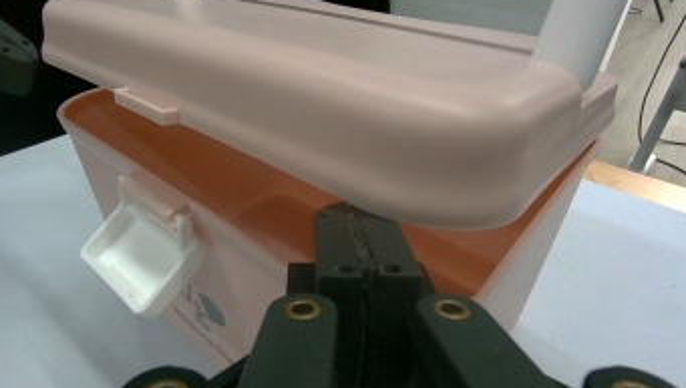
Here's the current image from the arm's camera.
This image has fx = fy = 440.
- closer to camera (point 495,163 vs point 57,214): point 495,163
- depth reading for point 393,356: 7.7 centimetres
- point 129,334 vs point 608,137 farther: point 608,137
- point 129,334 distance from point 495,163: 24.6 centimetres
- est. distance point 163,214 to point 57,214: 26.1 centimetres
- farther from viewpoint point 202,270 vs point 163,214: point 202,270
- Euclidean distance point 393,356 to point 608,137: 201.4 centimetres
